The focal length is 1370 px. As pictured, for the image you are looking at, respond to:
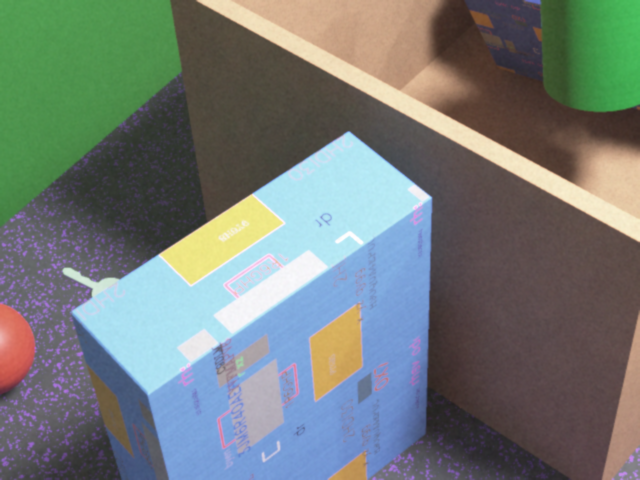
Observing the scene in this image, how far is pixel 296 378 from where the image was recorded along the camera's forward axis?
65.7cm

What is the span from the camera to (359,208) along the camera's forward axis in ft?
2.095

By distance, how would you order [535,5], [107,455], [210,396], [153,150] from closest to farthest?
[210,396] < [107,455] < [535,5] < [153,150]

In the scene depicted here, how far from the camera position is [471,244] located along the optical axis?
696 millimetres

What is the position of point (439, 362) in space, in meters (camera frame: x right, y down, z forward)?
(0.070, 0.071, 0.796)

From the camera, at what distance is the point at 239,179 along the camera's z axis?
0.819 metres

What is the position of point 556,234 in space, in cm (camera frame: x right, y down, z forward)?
(11.1, -0.3, 64.3)

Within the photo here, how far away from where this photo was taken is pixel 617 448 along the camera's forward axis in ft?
2.455

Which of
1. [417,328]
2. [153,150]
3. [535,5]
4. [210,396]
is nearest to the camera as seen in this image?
[210,396]

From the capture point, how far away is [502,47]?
959mm

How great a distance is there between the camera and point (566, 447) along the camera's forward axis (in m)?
0.760

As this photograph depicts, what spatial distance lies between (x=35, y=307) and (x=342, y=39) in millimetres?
263

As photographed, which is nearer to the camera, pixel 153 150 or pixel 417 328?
pixel 417 328

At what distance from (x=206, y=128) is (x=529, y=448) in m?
0.265

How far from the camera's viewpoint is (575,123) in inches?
37.61

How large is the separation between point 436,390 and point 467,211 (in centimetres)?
17.5

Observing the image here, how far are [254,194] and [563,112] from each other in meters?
0.381

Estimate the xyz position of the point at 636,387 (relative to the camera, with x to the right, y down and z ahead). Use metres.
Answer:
(0.165, 0.077, 0.711)

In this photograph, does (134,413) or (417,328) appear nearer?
(134,413)

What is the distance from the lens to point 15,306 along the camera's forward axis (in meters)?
0.877

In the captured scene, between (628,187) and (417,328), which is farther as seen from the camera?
(628,187)

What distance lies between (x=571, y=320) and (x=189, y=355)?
20.3cm

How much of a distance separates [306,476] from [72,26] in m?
0.563
